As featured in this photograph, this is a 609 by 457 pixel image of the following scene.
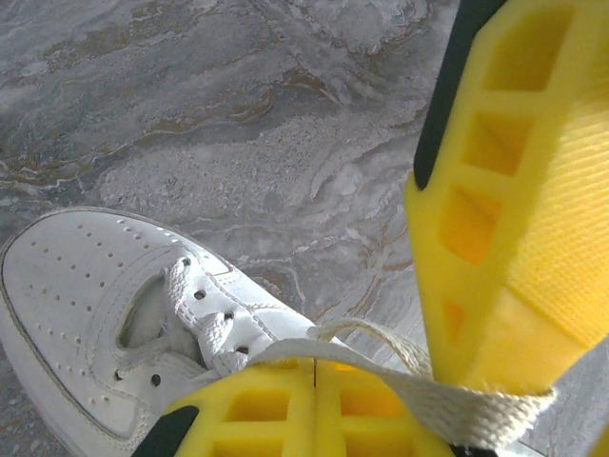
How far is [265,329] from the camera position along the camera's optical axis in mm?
123

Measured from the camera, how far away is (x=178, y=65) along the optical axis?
0.266 metres

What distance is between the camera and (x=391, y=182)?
0.241 metres

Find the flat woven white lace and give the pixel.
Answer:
[428,390]

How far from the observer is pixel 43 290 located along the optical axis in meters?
0.138

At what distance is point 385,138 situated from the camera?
0.840 ft

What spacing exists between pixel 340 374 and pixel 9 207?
0.226 m

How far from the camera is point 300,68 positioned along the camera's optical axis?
0.905 feet

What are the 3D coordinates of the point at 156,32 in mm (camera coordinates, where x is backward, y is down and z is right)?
(-278, -147, -115)

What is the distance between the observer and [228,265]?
0.154 metres

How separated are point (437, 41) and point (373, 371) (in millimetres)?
307

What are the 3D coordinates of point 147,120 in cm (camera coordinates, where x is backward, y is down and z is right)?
(-24.3, -7.1, -10.6)

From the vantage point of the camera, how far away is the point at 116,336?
0.401 feet

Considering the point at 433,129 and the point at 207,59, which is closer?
the point at 433,129

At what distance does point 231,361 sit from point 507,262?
0.281 ft

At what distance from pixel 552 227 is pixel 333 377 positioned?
1.88 inches

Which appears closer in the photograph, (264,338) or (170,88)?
(264,338)

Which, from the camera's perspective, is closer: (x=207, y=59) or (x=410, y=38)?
(x=207, y=59)
